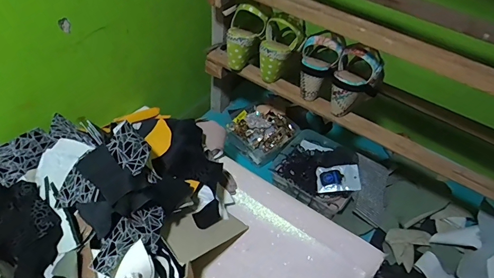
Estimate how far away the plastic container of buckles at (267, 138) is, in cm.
97.3
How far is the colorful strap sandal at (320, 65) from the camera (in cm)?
72.5
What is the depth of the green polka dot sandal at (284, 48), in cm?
75.6
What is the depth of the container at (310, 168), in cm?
89.4
